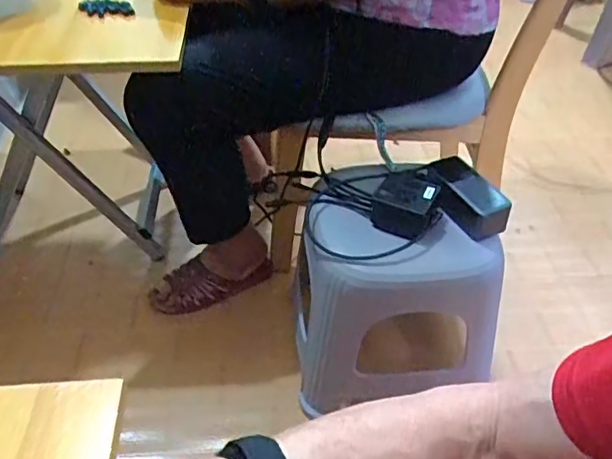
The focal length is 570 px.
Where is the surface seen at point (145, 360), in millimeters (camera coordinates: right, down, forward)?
(-283, 230, 1003)

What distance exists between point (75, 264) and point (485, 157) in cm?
83.1

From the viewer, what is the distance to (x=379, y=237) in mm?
785

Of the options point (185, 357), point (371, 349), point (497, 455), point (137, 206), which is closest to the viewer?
point (497, 455)

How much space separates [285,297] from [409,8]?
0.541 meters

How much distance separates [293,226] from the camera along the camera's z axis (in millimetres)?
1080

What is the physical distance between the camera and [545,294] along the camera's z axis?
1066 mm

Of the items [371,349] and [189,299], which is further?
[189,299]

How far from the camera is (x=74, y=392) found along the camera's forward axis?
0.368 metres

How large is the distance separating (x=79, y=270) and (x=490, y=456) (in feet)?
3.290

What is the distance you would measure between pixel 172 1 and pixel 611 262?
955mm

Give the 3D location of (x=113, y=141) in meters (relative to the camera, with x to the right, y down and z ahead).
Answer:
(-0.475, -0.216, 1.404)

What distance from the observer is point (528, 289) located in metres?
1.062

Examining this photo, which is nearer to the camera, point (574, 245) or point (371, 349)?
point (371, 349)

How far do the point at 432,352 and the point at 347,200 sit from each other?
9.99 inches

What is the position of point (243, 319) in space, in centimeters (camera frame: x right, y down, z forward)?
(-11.5, 16.6, 104.9)

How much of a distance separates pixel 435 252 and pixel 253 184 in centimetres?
39.5

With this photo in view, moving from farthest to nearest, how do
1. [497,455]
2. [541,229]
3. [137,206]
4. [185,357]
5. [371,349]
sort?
[137,206] > [541,229] > [185,357] > [371,349] > [497,455]

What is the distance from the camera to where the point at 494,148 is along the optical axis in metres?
1.043

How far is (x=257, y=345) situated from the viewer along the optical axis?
1.047 meters

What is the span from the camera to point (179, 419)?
0.905m

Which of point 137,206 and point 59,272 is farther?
point 137,206

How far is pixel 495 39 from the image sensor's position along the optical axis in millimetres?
843
